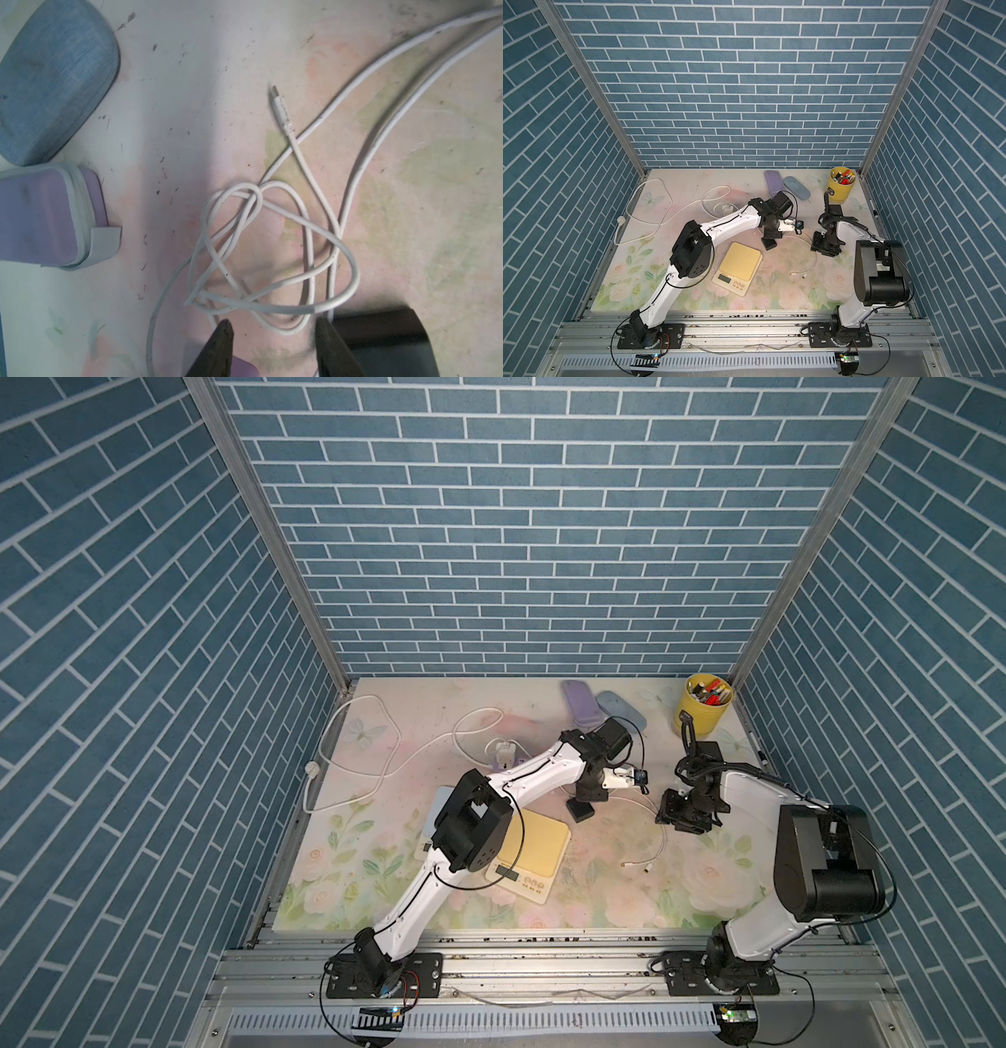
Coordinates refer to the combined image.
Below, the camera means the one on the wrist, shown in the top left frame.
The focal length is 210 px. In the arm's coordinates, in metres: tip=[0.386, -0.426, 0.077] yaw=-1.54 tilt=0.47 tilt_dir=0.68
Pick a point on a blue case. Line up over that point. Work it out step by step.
Blue case: pixel (49, 81)
Going straight down, the gripper lands at: (298, 269)
Gap right in the picture ≈ -0.177 m
Gap up in the picture ≈ 0.129 m
Picture right, in the arm's axes = (cos(yaw), sin(yaw)) = (cos(-1.54), sin(-1.54)) = (0.031, -1.000)
Picture up, in the arm's axes = (-sin(yaw), cos(yaw)) = (1.000, 0.031)
Move = gap right × picture right + gap up × picture up = -0.177 × (0.031, -1.000) + 0.129 × (1.000, 0.031) = (0.124, 0.181) m
New position = tip + move = (0.386, -0.426) + (0.124, 0.181) = (0.510, -0.245) m
Length of the move = √(0.124² + 0.181²) = 0.219 m
Lined up before the move (within 0.02 m)? 0.219 ≥ 0.02, so no
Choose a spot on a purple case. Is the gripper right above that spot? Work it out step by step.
Purple case: pixel (37, 213)
Going straight down, the gripper lands at: (298, 269)
Gap right in the picture ≈ -0.182 m
Gap up in the picture ≈ 0.040 m
Picture right, in the arm's axes = (cos(yaw), sin(yaw)) = (cos(-1.54), sin(-1.54)) = (0.031, -1.000)
Picture up, in the arm's axes = (-sin(yaw), cos(yaw)) = (1.000, 0.031)
Move = gap right × picture right + gap up × picture up = -0.182 × (0.031, -1.000) + 0.040 × (1.000, 0.031) = (0.034, 0.183) m
New position = tip + move = (0.386, -0.426) + (0.034, 0.183) = (0.420, -0.243) m
Length of the move = √(0.034² + 0.183²) = 0.186 m
Lined up (within 0.02 m)? 0.186 ≥ 0.02, so no
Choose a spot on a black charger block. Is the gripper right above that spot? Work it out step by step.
Black charger block: pixel (383, 340)
Going straight down, the gripper lands at: (298, 269)
Gap right in the picture ≈ 0.054 m
Gap up in the picture ≈ -0.027 m
Picture right, in the arm's axes = (cos(yaw), sin(yaw)) = (cos(-1.54), sin(-1.54)) = (0.031, -1.000)
Picture up, in the arm's axes = (-sin(yaw), cos(yaw)) = (1.000, 0.031)
Move = gap right × picture right + gap up × picture up = 0.054 × (0.031, -1.000) + (-0.027) × (1.000, 0.031) = (-0.025, -0.055) m
New position = tip + move = (0.386, -0.426) + (-0.025, -0.055) = (0.361, -0.481) m
Length of the move = √((-0.025)² + (-0.055)²) = 0.060 m
Lined up (within 0.02 m)? 0.060 ≥ 0.02, so no
